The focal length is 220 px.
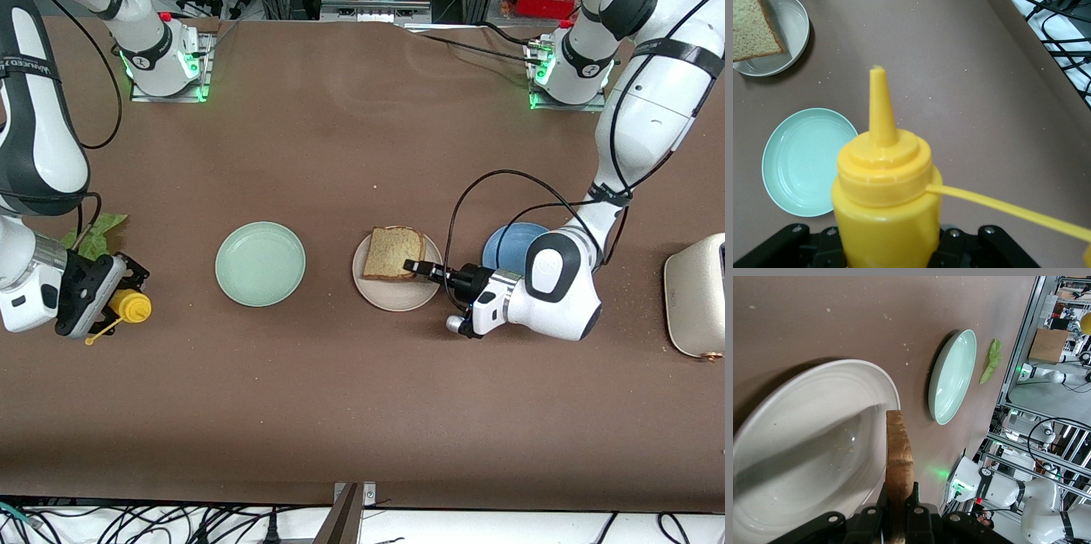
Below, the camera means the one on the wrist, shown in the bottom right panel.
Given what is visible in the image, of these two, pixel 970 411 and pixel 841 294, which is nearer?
pixel 841 294

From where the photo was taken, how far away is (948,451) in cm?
72.4

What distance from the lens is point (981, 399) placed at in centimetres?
93.4

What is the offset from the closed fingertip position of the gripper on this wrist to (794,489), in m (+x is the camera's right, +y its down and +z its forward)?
(-0.099, 0.008, 0.031)

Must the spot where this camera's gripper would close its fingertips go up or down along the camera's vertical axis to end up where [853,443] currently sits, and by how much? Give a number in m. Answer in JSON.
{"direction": "up", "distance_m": 0.026}

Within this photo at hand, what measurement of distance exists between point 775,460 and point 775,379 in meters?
0.064

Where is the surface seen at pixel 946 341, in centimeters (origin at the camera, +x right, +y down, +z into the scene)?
(6.1, -13.3, 40.5)

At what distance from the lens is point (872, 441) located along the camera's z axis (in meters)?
0.282

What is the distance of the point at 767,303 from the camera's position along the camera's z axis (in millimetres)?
141

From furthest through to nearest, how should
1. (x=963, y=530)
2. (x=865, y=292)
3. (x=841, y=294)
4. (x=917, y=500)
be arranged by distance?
1. (x=865, y=292)
2. (x=841, y=294)
3. (x=917, y=500)
4. (x=963, y=530)

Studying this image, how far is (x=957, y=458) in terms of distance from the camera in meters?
0.908

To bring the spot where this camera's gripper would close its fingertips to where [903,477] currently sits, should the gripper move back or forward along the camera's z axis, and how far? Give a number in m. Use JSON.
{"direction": "back", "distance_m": 0.027}

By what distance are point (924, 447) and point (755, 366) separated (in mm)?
392

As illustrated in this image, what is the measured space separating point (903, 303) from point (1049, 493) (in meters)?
0.864

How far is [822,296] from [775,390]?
8.4 centimetres

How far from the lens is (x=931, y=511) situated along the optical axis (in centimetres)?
12.5

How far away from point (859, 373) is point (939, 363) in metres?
0.192

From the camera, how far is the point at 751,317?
13.6cm

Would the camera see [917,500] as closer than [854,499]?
Yes

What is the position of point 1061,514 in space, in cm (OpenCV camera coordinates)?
(50.6, 35.2, 73.9)

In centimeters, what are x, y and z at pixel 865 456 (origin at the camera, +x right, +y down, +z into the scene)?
(-6.2, 5.6, 27.9)

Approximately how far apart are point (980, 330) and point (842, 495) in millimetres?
512

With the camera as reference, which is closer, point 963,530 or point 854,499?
point 963,530

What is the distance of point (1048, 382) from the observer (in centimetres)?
248.9

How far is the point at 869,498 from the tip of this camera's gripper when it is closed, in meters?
0.202

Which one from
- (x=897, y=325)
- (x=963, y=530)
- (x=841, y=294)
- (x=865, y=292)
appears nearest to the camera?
(x=963, y=530)

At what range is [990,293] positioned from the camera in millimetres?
542
